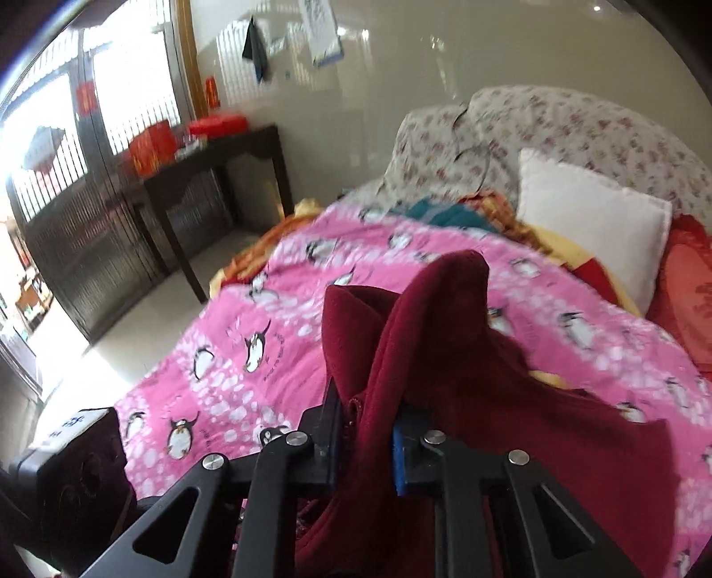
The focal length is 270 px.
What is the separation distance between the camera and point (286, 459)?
2.62 inches

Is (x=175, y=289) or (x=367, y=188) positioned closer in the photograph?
(x=367, y=188)

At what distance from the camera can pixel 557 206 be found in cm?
42.8

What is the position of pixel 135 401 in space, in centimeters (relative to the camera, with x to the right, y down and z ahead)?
(-31.7, 12.4, 28.3)

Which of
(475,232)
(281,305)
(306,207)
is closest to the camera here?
(281,305)

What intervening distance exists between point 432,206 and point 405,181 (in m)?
0.26

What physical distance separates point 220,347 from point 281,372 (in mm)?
133

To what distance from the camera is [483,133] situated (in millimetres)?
545

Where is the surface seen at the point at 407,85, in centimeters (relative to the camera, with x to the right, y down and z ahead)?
(19.1, -87.4, 76.5)

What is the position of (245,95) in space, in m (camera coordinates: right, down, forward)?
(-0.722, -1.418, 1.248)

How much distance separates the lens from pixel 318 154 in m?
1.29

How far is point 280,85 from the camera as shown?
1.08 metres

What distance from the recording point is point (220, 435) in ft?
0.75

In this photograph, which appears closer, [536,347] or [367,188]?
[536,347]

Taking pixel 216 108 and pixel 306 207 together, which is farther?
pixel 216 108

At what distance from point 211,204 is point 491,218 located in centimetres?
228.5

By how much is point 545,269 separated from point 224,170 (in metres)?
2.37

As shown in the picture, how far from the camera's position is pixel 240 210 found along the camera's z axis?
6.971 ft

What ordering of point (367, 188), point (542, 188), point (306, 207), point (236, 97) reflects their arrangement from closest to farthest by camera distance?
point (542, 188)
point (306, 207)
point (367, 188)
point (236, 97)

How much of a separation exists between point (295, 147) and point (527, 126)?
1.28m

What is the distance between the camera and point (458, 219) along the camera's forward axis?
1.610 feet

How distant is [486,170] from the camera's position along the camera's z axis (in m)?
0.57

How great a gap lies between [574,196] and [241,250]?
6.229 ft
